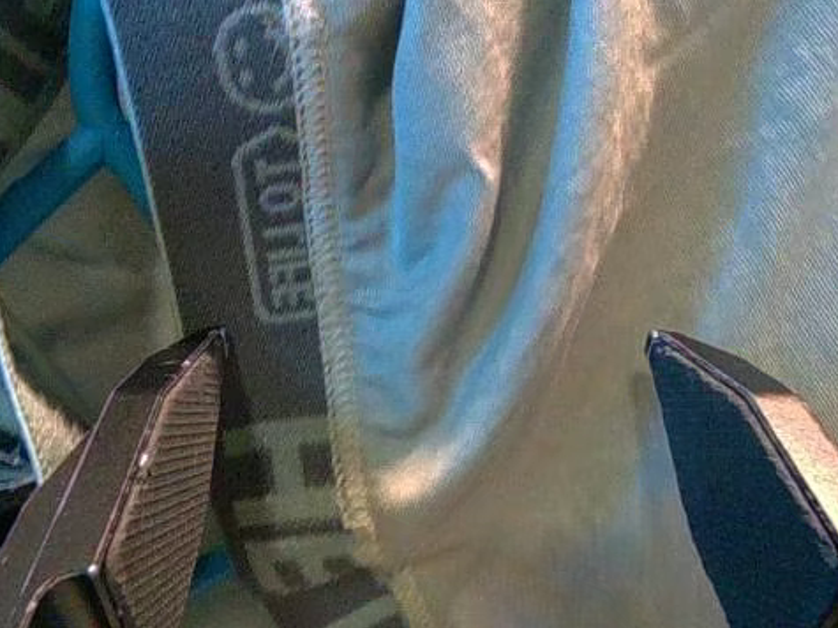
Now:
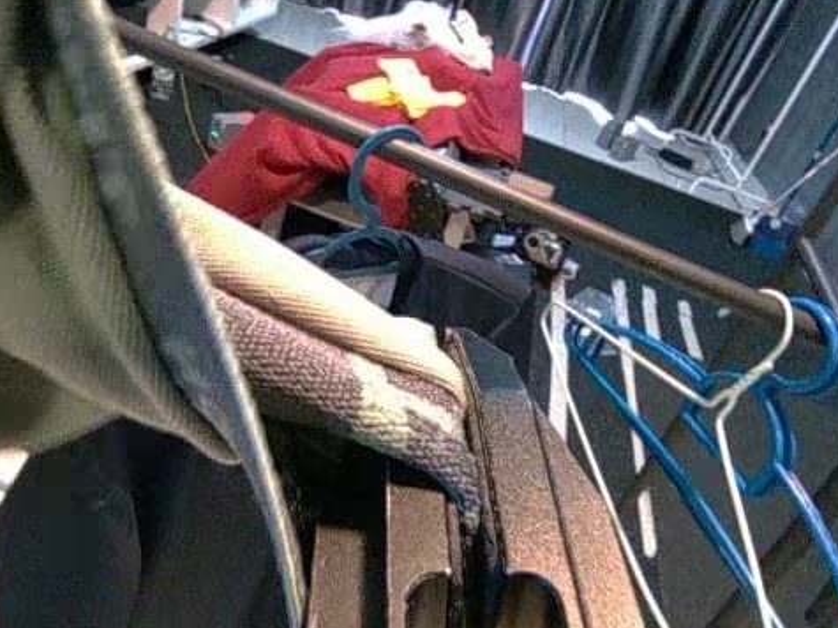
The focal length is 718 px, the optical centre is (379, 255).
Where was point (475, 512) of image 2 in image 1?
moved
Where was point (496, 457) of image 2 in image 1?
moved
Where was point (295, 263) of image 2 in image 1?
moved
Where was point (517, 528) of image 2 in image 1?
moved
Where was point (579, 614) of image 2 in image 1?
moved
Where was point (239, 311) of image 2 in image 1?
moved
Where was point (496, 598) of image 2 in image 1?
on the gripper
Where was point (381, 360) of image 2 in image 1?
moved
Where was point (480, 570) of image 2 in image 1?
on the gripper
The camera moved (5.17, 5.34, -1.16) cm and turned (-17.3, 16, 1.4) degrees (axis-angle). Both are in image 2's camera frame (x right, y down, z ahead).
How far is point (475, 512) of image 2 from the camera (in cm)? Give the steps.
Same point in image 1: it moved, so can't triangulate
Depth by eye ≈ 7.2 cm
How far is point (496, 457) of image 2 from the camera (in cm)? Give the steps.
Same point in image 1: it moved, so can't triangulate
Depth by eye ≈ 7.4 cm
